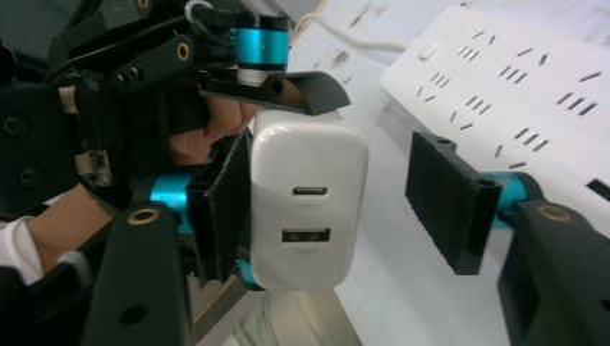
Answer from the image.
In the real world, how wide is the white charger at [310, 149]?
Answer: Approximately 1.0 inches
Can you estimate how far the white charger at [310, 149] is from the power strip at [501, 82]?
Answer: Approximately 6.9 inches
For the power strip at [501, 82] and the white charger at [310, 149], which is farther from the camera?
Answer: The power strip
